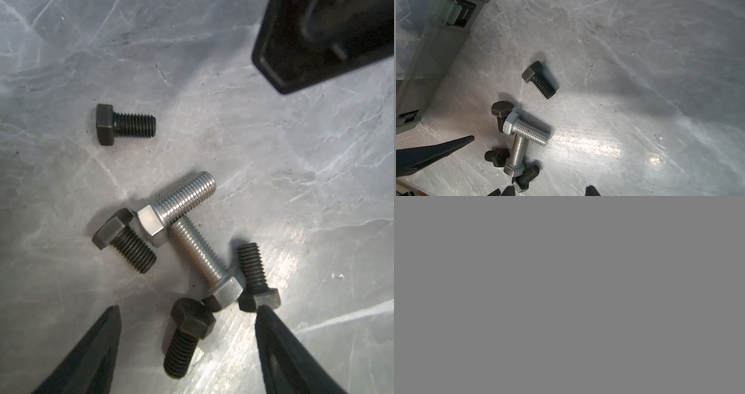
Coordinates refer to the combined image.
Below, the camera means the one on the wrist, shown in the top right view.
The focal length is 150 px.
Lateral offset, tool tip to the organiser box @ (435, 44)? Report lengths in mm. 117mm to the left
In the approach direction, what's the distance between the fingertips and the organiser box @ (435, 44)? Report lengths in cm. 10.9cm
